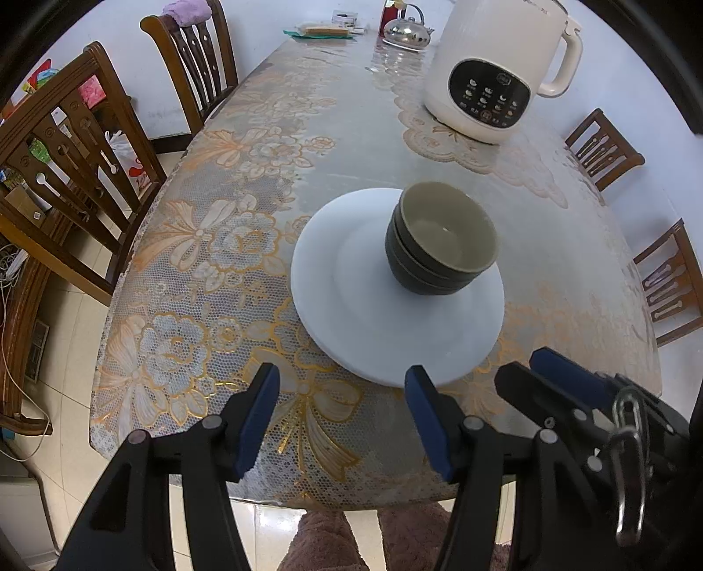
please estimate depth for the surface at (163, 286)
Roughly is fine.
About 175 mm
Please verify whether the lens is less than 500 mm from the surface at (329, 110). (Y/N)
Y
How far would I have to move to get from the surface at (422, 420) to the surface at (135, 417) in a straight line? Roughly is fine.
About 183 mm
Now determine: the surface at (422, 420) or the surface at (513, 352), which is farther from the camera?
The surface at (513, 352)
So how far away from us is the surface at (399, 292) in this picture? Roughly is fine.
About 175 mm
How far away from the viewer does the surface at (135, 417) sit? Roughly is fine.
About 134 mm
